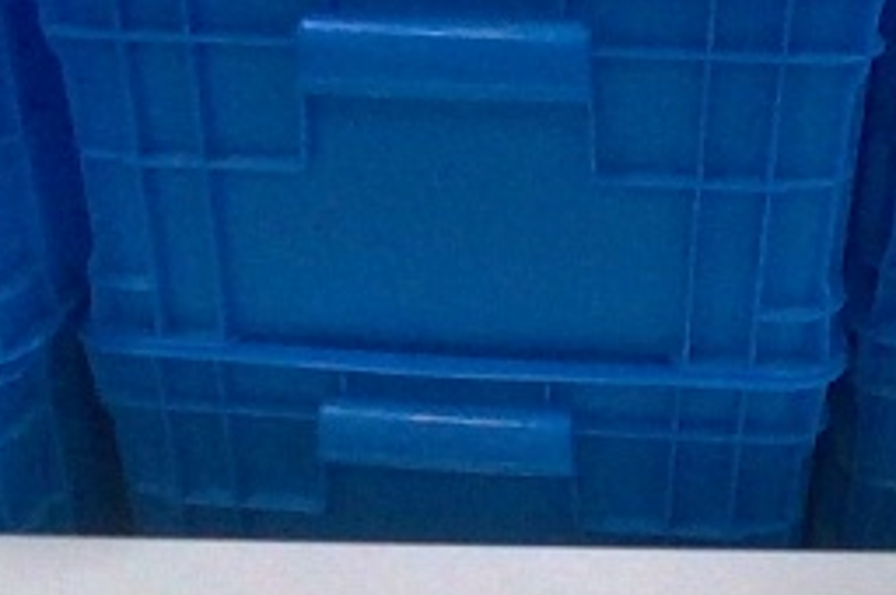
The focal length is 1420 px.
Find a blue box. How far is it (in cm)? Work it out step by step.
Pixel: (582, 152)
Edge pixels: (67, 77), (861, 85)
Apparent size = √((861 − 67)² + (85 − 77)²) = 794 px
Real size ≈ 29.5 cm
Depth = focal length × real size / apparent size = 1420 × 29.5 / 794 = 52.8 cm
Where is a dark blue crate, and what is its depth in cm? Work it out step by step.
Pixel: (309, 446)
Edge pixels: (121, 435), (810, 455)
Apparent size = √((810 − 121)² + (455 − 435)²) = 689 px
Real size ≈ 29.6 cm
Depth = focal length × real size / apparent size = 1420 × 29.6 / 689 = 61.0 cm
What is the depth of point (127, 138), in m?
0.54
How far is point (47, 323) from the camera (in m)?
0.58
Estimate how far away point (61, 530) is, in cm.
62.7
